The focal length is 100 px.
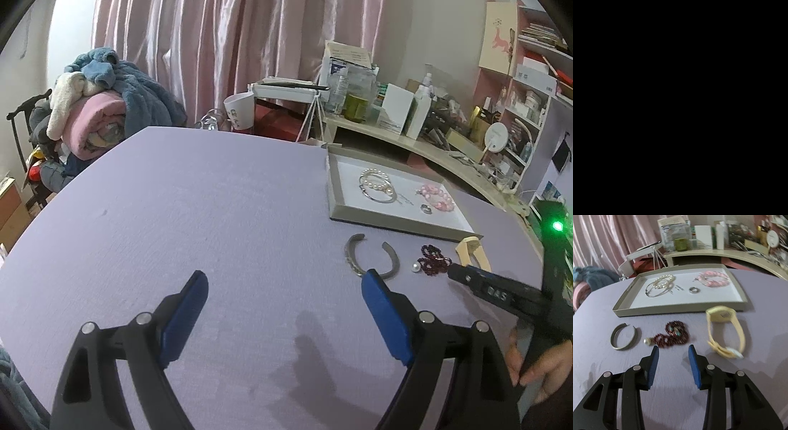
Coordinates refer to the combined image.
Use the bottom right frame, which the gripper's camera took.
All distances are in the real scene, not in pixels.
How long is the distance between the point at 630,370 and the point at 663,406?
0.276 ft

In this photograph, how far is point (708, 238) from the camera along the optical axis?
0.488 meters

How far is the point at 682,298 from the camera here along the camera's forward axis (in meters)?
0.231

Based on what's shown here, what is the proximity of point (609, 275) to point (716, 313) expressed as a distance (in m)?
1.263

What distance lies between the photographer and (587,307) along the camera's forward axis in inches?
13.32

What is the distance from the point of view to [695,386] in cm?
11.7

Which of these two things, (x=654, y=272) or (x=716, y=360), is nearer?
(x=716, y=360)

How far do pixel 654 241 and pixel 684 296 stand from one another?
34.64 inches

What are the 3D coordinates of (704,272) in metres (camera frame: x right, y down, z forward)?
(0.073, -0.147, 0.273)

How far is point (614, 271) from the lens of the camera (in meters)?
0.926

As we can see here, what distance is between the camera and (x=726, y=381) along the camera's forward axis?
0.216ft

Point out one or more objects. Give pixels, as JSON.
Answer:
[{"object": "dark red bead strand", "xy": [674, 336]}]

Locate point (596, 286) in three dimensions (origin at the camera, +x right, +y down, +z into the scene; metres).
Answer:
(-0.810, -0.360, 0.688)

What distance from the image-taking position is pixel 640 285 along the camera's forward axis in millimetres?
314

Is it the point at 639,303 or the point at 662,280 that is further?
the point at 662,280

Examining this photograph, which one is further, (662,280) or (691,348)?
(662,280)

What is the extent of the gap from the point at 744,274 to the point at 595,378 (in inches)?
20.02

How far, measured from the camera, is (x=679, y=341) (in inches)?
6.35
